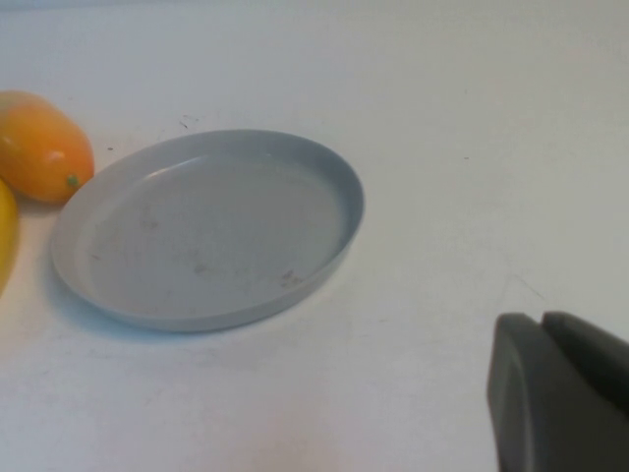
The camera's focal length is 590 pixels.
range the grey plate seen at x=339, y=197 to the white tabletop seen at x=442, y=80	19.4 centimeters
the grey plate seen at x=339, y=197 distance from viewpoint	40.0 centimeters
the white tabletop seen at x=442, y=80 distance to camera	52.5 centimeters
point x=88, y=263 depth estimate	37.4 centimeters
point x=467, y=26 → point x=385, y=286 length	37.9 centimeters
